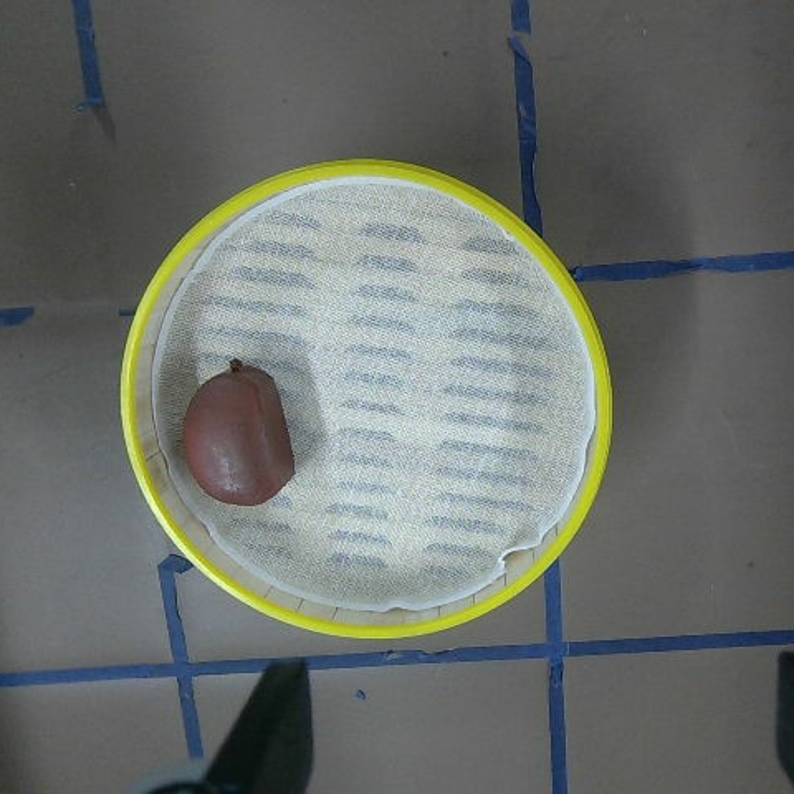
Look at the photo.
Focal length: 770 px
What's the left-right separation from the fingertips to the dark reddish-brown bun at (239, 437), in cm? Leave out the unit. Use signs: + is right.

-12.2

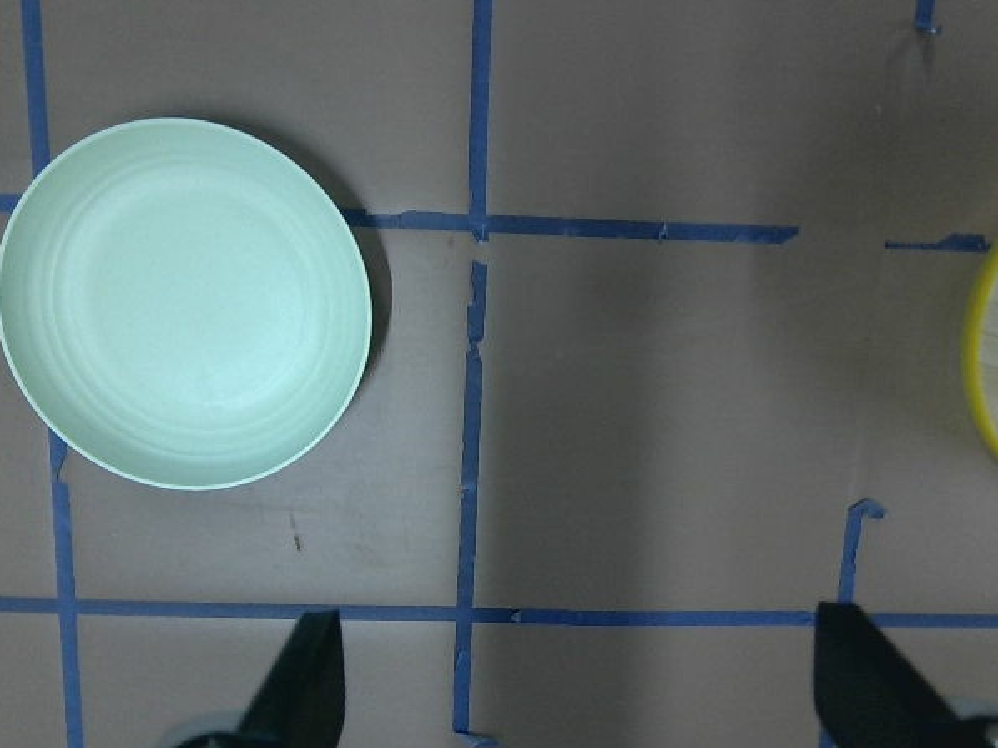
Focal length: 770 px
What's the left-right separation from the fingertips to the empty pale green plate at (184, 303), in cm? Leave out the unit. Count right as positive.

-20.2

